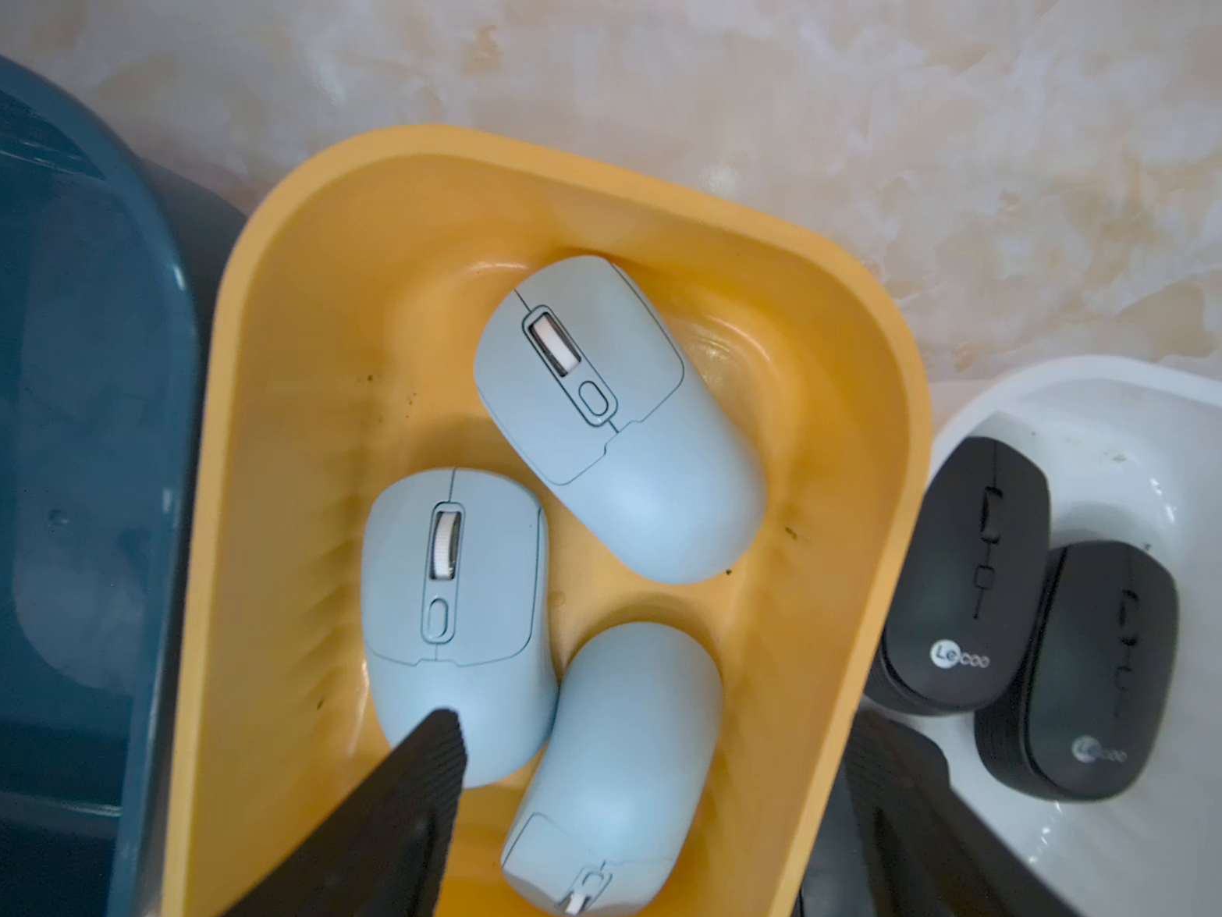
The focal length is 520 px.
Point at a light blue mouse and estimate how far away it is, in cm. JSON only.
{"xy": [456, 528], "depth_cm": 15.9}
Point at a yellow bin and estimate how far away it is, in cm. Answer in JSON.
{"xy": [384, 251], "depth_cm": 14.6}
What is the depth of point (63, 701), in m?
0.18
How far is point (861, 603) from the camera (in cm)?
13.0
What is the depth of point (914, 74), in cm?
17.4
